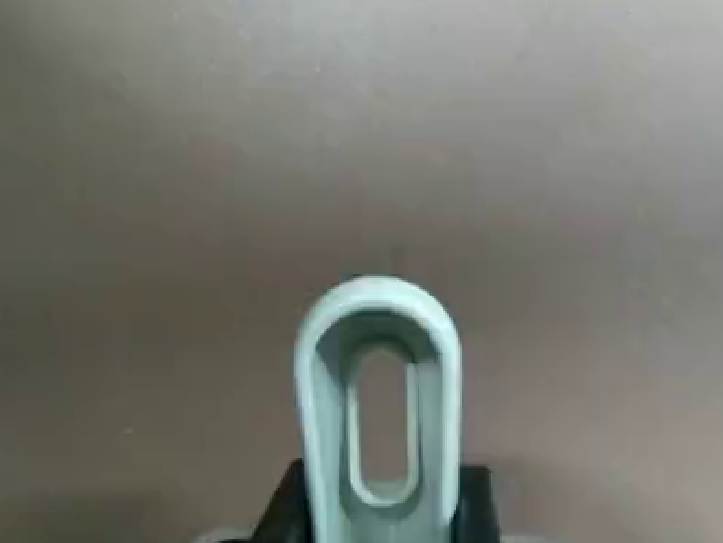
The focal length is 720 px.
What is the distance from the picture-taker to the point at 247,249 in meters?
0.26

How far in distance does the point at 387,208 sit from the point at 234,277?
59mm

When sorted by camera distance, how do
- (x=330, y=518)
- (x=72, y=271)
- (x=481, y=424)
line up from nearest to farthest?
(x=330, y=518), (x=481, y=424), (x=72, y=271)

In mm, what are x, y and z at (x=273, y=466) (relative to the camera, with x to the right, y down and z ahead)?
(-30, 67, 249)

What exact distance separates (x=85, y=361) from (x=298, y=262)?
0.08 metres

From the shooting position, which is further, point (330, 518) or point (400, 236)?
point (400, 236)

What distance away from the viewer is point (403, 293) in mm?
128

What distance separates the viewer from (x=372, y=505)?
0.14 metres

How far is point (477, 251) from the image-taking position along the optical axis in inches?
9.90

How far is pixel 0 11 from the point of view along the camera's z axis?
0.28 meters

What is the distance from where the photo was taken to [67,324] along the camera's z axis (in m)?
0.26

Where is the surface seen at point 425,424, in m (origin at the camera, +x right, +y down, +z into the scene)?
(0.013, 0.029, 0.137)

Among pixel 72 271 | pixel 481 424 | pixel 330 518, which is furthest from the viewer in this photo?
pixel 72 271

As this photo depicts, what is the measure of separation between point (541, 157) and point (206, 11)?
137 mm

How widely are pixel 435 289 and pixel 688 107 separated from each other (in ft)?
0.38

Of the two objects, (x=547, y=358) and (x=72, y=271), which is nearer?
(x=547, y=358)

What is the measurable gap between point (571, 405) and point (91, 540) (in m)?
0.17

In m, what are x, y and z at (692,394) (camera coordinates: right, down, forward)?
(0.115, 0.043, 0.237)

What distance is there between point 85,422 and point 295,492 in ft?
0.48

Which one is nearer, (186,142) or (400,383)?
(400,383)

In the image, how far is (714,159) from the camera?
0.25 m

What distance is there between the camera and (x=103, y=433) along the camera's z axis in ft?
0.84

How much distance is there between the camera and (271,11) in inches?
10.70
